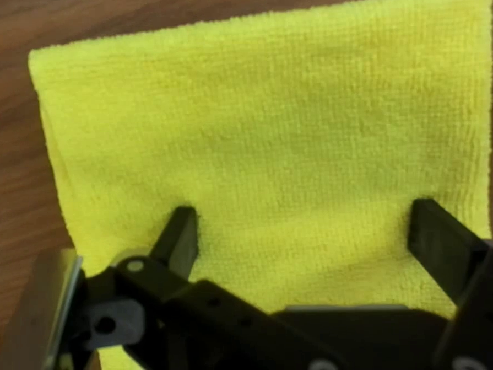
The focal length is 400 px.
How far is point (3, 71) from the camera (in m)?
0.165
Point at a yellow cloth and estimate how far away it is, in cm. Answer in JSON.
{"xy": [296, 118], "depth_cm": 14.4}
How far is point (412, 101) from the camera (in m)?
0.142
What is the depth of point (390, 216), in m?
0.158
